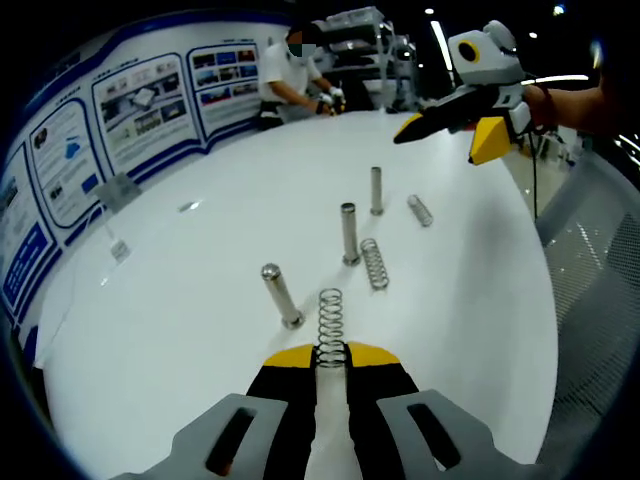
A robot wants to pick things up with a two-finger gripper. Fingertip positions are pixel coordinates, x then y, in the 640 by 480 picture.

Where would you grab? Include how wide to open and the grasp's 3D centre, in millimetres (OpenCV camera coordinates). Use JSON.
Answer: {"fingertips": [[406, 212], [430, 209]], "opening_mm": 35, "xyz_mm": [117, -42, 244]}

